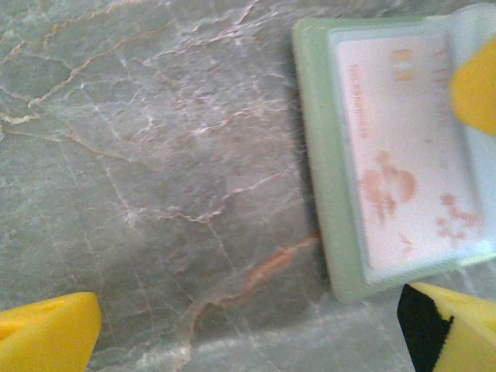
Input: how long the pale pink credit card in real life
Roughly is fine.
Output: ~9cm
